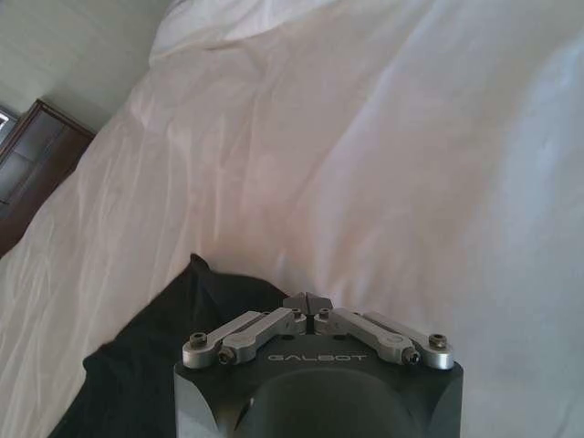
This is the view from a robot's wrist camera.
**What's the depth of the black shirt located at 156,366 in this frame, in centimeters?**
About 32.8 centimeters from the camera.

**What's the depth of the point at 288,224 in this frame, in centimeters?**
About 30.4 centimeters from the camera.

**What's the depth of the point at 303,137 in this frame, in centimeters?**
About 34.7 centimeters from the camera.

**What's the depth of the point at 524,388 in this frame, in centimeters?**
About 15.6 centimeters from the camera.

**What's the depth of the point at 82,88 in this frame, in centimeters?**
About 288.1 centimeters from the camera.

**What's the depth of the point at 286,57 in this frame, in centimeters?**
About 48.1 centimeters from the camera.

